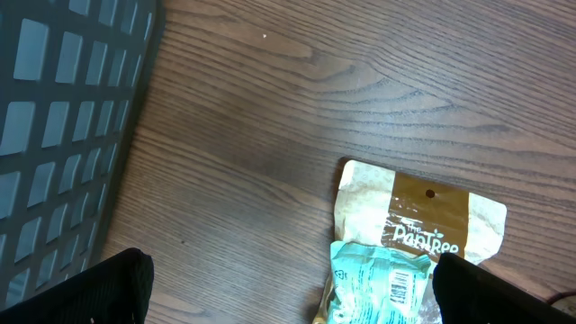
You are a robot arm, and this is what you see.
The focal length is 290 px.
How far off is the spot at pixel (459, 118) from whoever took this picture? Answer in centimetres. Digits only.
25.9

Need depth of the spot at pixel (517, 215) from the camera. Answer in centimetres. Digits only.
27.0

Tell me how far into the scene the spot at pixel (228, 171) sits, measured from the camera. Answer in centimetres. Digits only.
28.1

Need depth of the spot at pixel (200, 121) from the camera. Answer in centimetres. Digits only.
27.5

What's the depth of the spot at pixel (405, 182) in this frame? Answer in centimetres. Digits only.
25.2

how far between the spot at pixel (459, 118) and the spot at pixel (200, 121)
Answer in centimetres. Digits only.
23.6

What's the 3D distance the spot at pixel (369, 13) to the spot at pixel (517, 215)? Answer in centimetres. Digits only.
23.0

